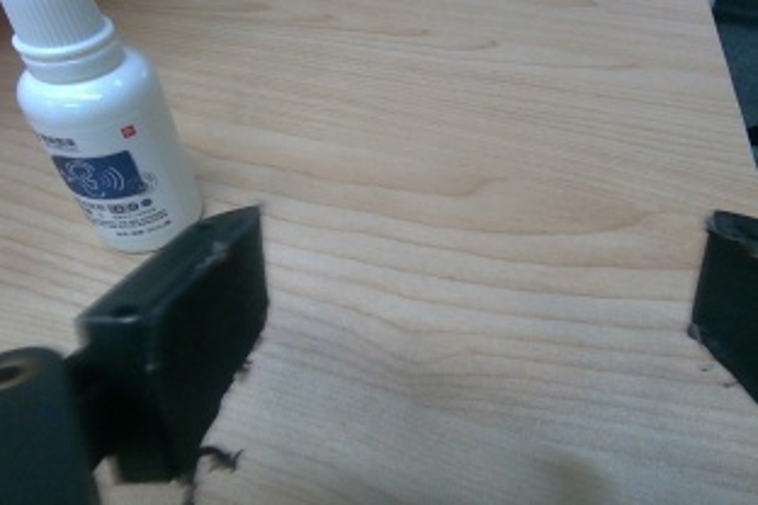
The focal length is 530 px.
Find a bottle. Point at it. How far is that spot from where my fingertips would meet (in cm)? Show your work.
Where the fingertips would meet: pixel (468, 244), depth ≈ 11.2 cm
Bottle: pixel (95, 129), depth ≈ 12.8 cm
Forward = object depth - fingertip depth = 12.8 - 11.2 = 1.6 cm
Right of the fingertips ≈ -8.9 cm
Down from the fingertips ≈ -2.7 cm
Total distance = √(forward² + right² + down²) = √(1.6² + (-8.9)² + (-2.7)²) = 9.4 cm
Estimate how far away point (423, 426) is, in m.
0.122
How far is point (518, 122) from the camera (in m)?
0.208
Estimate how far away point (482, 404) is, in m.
0.126
